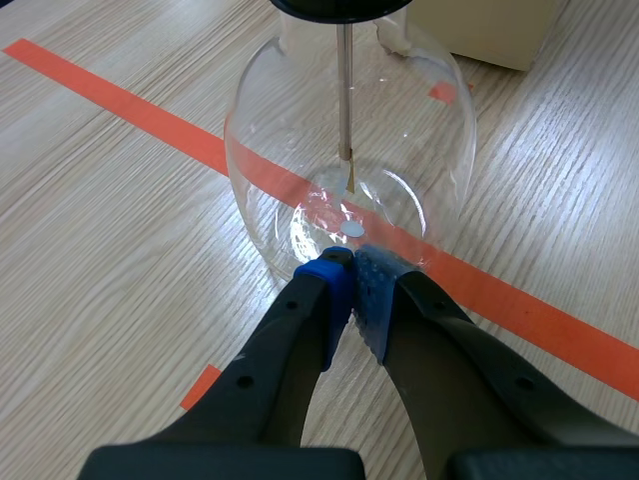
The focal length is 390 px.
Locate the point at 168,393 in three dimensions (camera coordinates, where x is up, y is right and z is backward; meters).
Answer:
(-0.062, -0.066, -0.167)

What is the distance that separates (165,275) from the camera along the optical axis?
196 mm

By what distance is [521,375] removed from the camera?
0.221 feet

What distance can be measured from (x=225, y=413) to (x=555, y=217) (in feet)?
0.613

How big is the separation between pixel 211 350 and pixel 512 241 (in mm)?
149

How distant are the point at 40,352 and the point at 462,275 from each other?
0.655 feet

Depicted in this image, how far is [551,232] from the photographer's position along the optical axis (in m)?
0.186

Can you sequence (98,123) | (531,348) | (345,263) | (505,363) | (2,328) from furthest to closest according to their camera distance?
(98,123) > (2,328) > (531,348) > (345,263) > (505,363)

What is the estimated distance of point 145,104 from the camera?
26.1 cm

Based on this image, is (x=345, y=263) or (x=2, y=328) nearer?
(x=345, y=263)

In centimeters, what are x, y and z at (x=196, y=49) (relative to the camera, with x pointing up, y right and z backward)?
(14.6, -9.3, -28.5)

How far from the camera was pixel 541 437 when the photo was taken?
5.5cm

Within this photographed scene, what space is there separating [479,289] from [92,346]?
179 mm

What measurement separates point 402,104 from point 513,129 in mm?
122

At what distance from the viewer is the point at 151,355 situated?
17.6cm

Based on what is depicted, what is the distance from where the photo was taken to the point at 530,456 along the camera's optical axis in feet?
0.146

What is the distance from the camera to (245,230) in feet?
0.669

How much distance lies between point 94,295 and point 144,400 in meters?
0.062

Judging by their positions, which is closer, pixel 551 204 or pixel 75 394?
pixel 75 394

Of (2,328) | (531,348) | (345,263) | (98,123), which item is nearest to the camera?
(345,263)

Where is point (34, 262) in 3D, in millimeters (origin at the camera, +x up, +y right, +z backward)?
(-7, -154, -207)

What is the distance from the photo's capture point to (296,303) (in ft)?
0.301

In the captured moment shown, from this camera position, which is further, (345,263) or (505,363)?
(345,263)
